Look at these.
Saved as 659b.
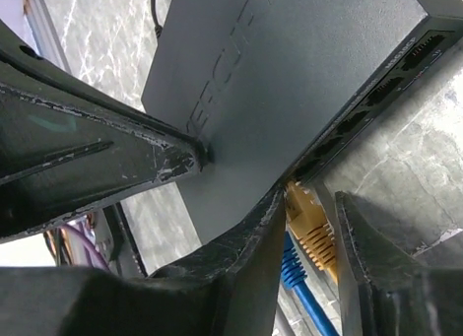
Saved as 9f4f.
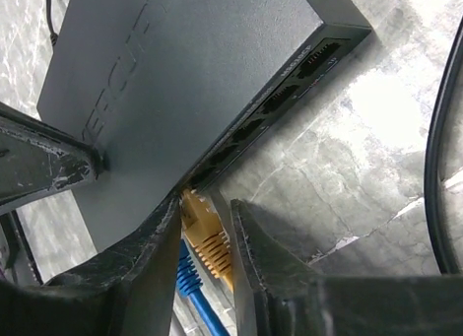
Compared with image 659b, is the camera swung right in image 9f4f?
yes
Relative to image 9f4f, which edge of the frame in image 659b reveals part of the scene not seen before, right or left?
left
